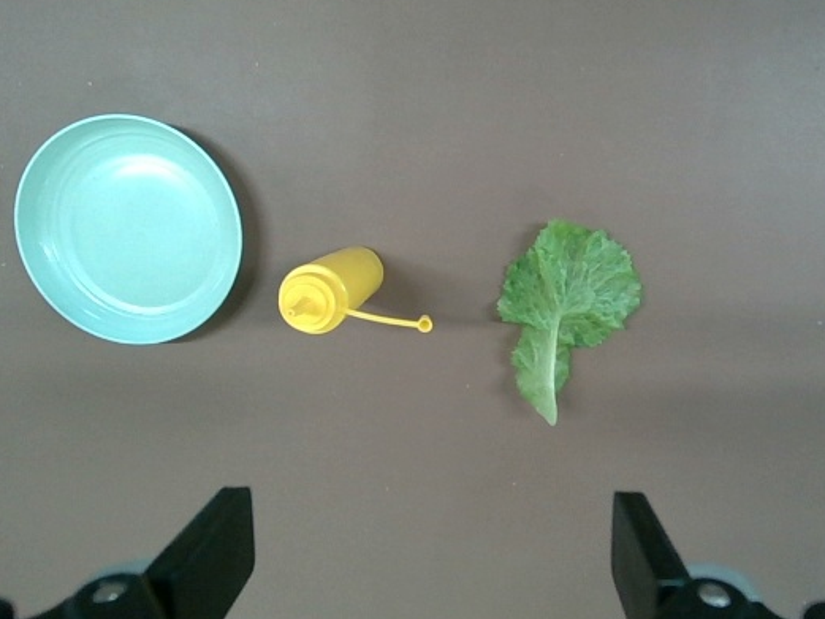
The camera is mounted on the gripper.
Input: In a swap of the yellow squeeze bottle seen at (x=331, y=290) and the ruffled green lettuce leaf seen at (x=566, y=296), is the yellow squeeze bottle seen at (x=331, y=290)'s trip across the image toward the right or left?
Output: right
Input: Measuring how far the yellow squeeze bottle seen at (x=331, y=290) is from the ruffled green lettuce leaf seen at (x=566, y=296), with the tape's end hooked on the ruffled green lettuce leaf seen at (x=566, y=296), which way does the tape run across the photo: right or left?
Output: left
